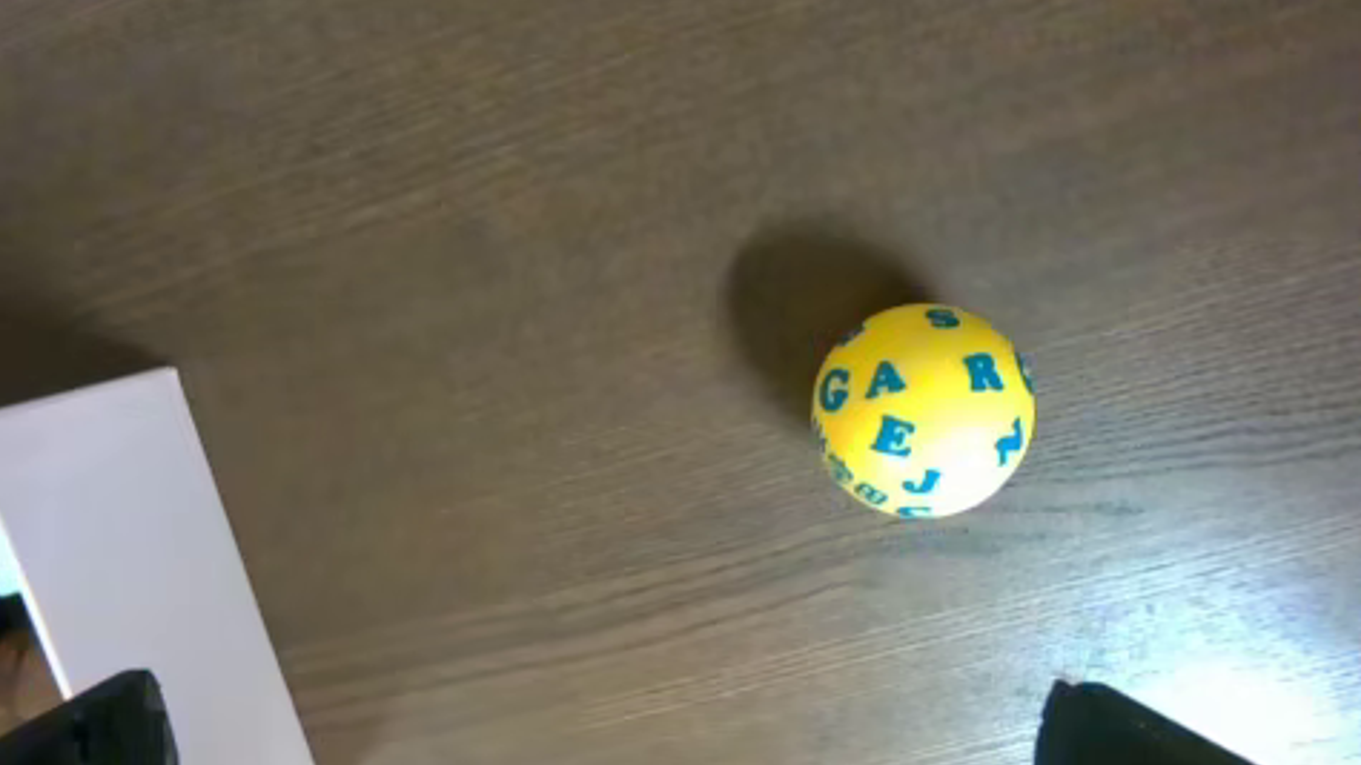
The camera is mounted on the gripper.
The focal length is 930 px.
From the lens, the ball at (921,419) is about 26 centimeters away.
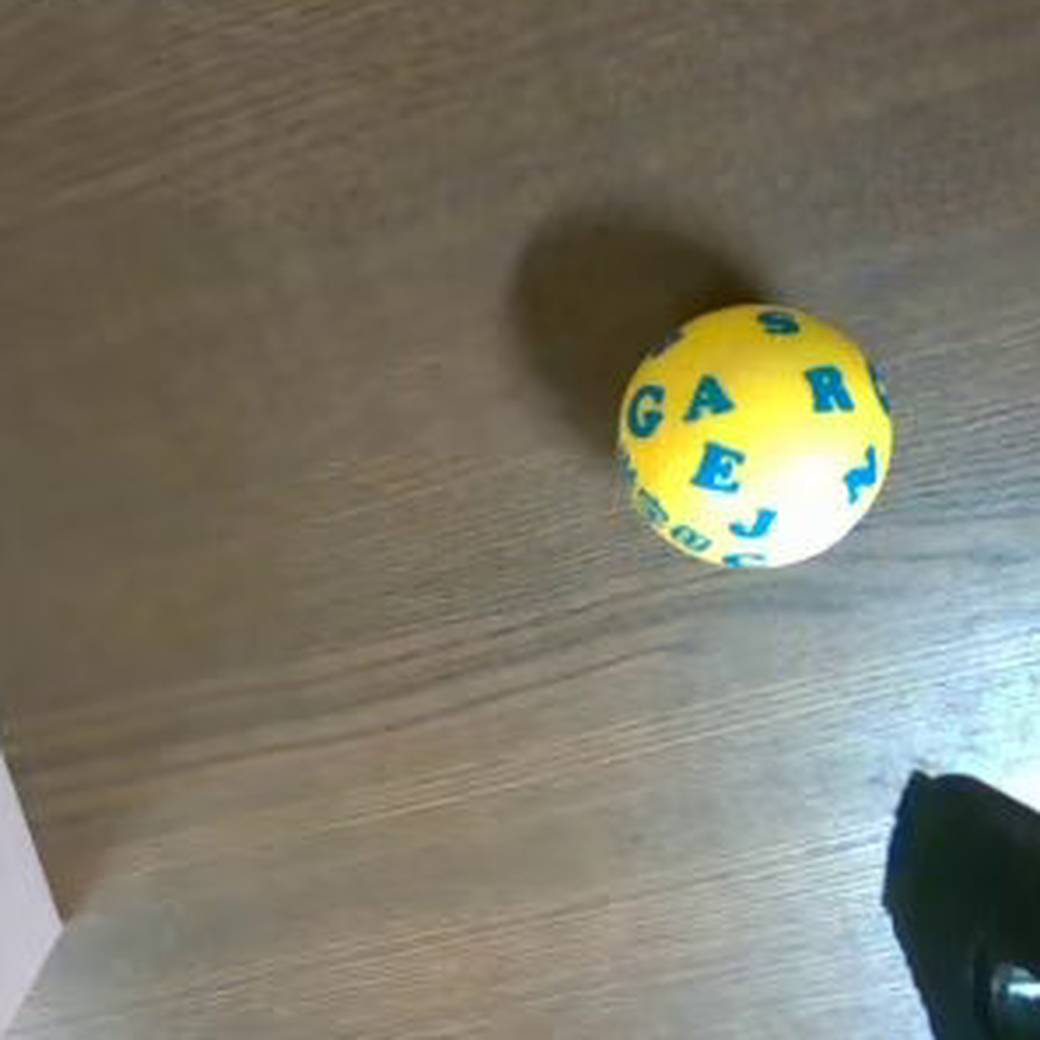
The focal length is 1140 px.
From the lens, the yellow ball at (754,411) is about 26 centimeters away.
